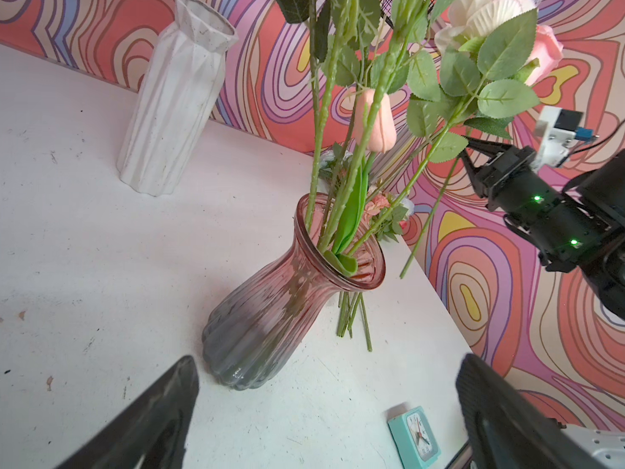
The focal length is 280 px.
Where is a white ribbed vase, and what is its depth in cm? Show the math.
Location: (175, 97)
Edge pixels: (142, 193), (210, 6)
Span in pixels = sqrt((210 - 142)^2 + (193 - 6)^2) = 199 px
Actual span: about 24.7 cm
Distance from the camera = focal length * actual span / span in pixels = 280 * 24.7 / 199 = 34.8 cm
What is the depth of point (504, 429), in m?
0.072
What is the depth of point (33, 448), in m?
0.213
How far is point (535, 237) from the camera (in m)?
0.351
